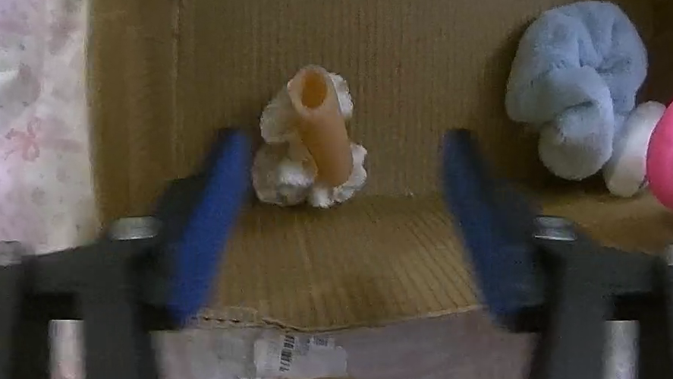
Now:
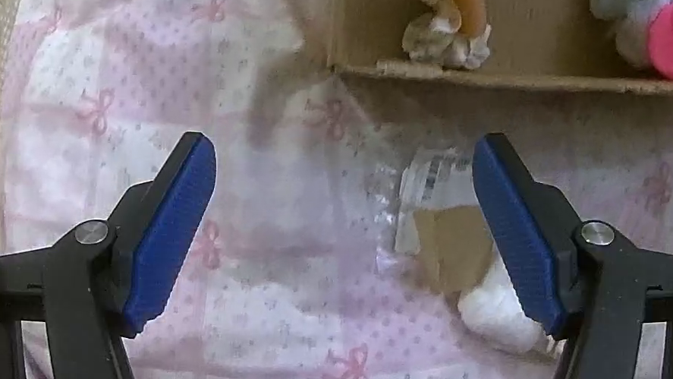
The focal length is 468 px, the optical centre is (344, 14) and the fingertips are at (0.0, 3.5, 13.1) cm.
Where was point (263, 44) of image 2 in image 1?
[81, 190]
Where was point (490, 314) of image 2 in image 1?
out of view
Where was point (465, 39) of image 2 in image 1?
[326, 185]
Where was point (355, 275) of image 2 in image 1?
out of view
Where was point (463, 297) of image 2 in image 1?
out of view
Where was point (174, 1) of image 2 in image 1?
out of view
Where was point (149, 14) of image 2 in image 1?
out of view
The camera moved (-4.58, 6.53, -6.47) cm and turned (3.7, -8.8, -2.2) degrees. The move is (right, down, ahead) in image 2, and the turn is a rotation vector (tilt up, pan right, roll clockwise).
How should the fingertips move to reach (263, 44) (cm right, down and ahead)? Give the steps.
Same point in image 1: (81, 190)
Lens distortion: too large to triangulate
Depth ≈ 23.9 cm
Right of the camera = (x − centre x) × depth / focal length = (263 − 344) × 23.9 / 468 = -4.1 cm
Down from the camera = (y − centre y) × depth / focal length = (44 − 14) × 23.9 / 468 = 1.5 cm
From the fingertips = (right, down, depth) − fingertips = (-4.1, 1.5, 23.9) − (0.0, 3.5, 13.1) = (-4.1, -2.0, 10.8) cm
Is that point where the fingertips would close? no
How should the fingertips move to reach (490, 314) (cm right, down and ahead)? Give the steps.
Same point in image 1: out of view, so can't triangulate
Depth ≈ 16.9 cm
Right of the camera ≈ 6.5 cm
Down from the camera ≈ 13.2 cm
From the fingertips = (right, down, depth) − fingertips = (6.5, 13.2, 16.9) − (0.0, 3.5, 13.1) = (6.5, 9.7, 3.8) cm
Is that point where the fingertips would close? no
